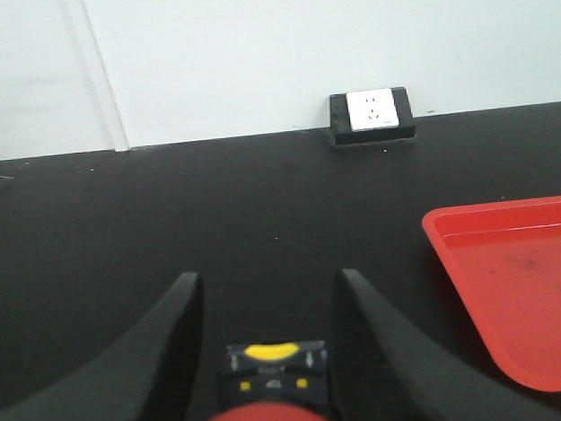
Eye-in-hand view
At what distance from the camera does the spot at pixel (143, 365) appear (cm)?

7.3 centimetres

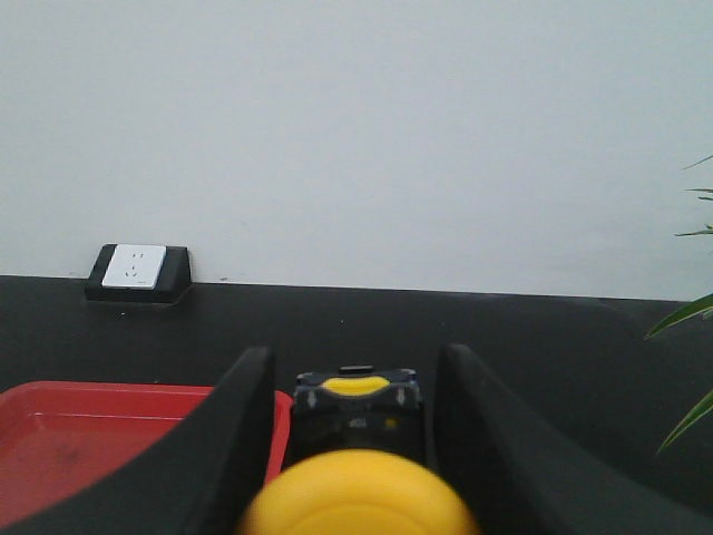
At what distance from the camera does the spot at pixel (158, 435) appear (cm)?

60.3 centimetres

